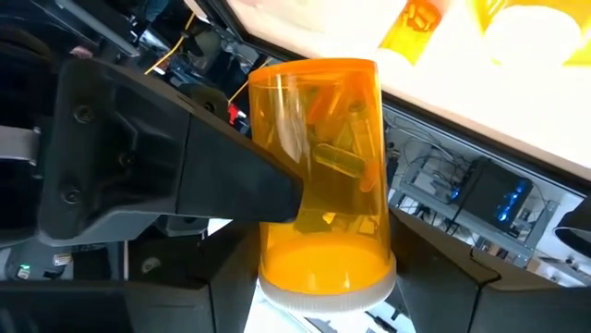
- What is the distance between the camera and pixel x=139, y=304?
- Estimated at 1.5 in.
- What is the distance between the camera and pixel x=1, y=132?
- Estimated at 3.3 in.
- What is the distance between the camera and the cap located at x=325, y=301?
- Estimated at 3.1 in.
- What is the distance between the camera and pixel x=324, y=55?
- Estimated at 19.5 in.
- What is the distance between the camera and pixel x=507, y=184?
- Estimated at 94.3 in.
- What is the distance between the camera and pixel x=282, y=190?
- Estimated at 2.9 in.
